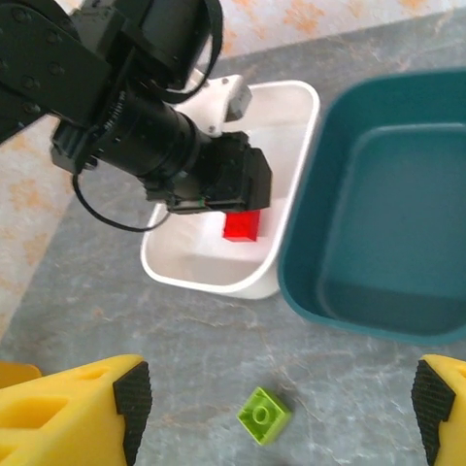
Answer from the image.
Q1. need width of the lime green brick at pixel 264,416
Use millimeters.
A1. ~38 mm.

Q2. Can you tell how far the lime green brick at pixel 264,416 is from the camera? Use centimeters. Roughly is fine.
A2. ~31 cm.

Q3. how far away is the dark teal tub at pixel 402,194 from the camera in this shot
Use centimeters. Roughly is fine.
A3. ~37 cm.

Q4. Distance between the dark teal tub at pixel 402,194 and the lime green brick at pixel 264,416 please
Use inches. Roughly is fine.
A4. ~9 in.

